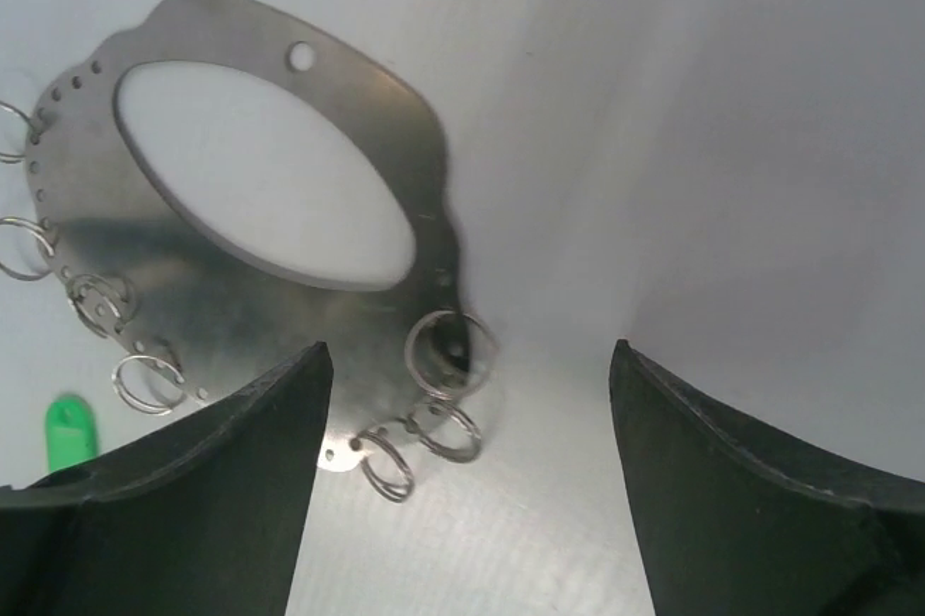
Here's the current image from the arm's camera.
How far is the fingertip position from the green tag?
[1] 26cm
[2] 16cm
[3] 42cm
2
